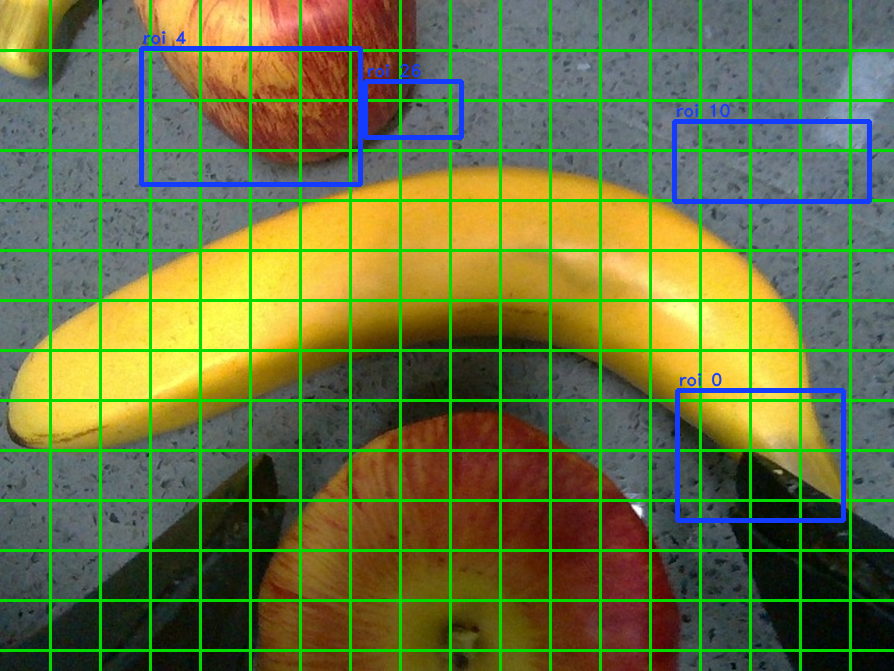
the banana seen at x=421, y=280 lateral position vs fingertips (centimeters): 1.4 to the left
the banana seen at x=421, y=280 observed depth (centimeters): 12.1
